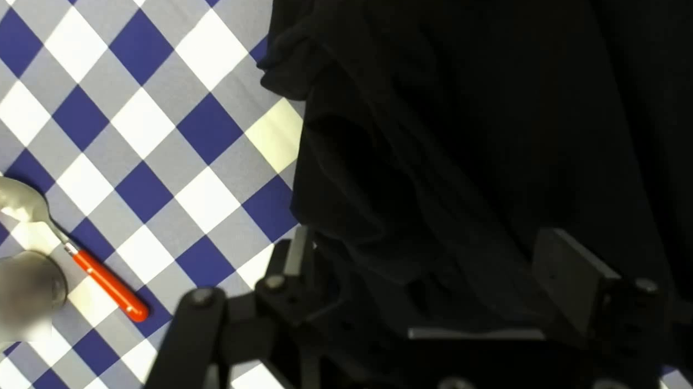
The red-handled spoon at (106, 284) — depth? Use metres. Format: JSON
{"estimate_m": 0.370}
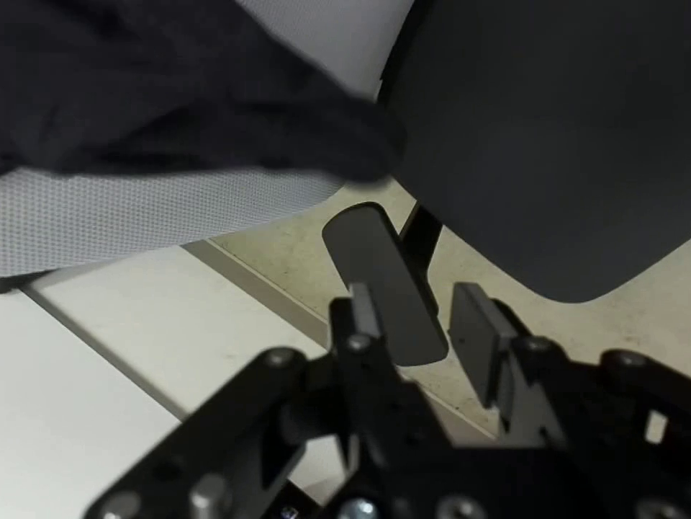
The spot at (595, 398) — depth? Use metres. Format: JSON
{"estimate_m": 0.104}
